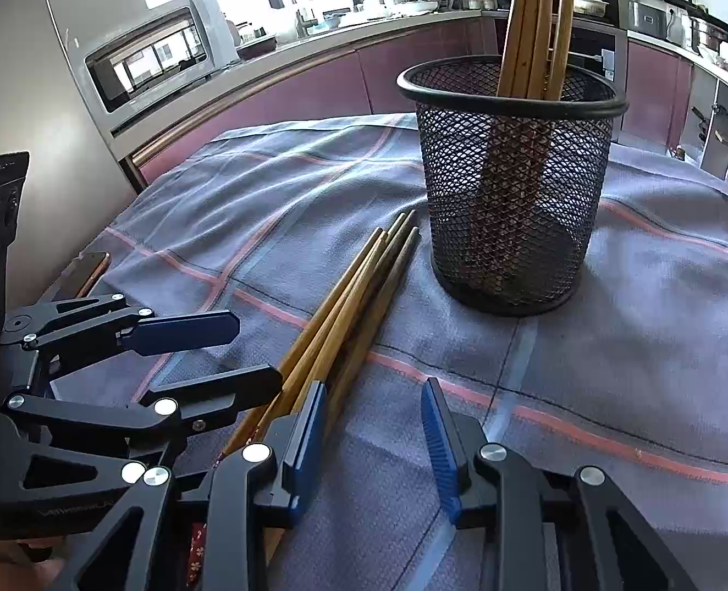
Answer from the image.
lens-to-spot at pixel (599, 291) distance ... 14 cm.
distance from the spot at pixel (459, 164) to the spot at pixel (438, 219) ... 4 cm.
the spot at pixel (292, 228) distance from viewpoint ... 22 cm.
